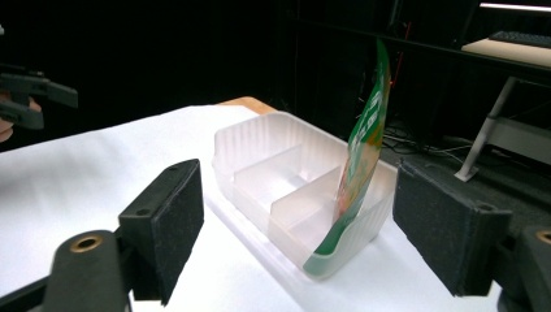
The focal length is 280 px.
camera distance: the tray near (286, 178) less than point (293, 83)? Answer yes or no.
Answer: Yes
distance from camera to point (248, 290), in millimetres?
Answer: 300 mm
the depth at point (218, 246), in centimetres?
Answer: 34.6 cm
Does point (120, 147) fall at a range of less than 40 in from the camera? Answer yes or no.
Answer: Yes
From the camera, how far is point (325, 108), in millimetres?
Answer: 1890 mm
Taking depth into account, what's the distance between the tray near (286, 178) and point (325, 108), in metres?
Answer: 1.521 m
